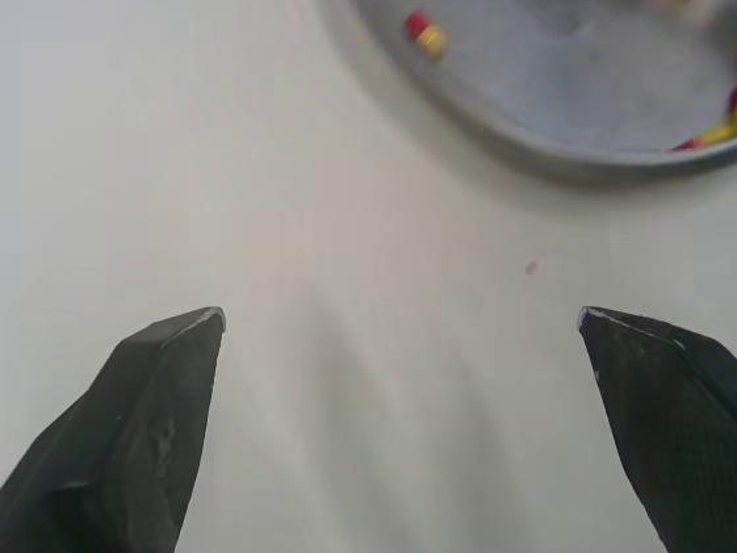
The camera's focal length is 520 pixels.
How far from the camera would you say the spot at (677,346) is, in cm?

That's 7.5 cm.

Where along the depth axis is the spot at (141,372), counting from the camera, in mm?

It's 68 mm away.

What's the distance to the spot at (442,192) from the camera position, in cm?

17.1 cm or so.

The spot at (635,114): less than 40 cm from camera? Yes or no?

yes

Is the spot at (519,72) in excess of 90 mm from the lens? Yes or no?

yes

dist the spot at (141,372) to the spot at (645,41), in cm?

Around 20.0 cm.

